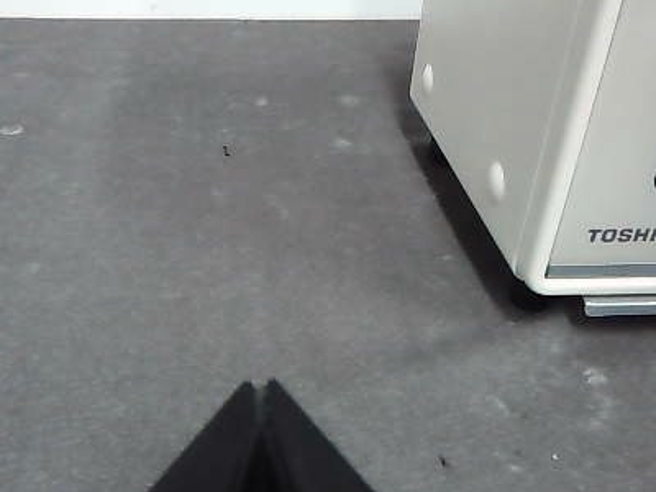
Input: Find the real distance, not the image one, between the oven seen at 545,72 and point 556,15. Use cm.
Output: 2.2 cm
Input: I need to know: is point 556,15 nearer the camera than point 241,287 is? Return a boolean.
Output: True
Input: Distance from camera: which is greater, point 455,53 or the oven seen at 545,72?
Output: Point 455,53
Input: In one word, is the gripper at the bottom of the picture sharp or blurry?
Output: Blurry
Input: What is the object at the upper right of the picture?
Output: It is a white, boxy Toshiba appliance, only partly in view, that looks like a microwave or toaster oven.
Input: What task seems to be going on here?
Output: No clear task can be made out, as the gripper isn't holding or touching anything in view.
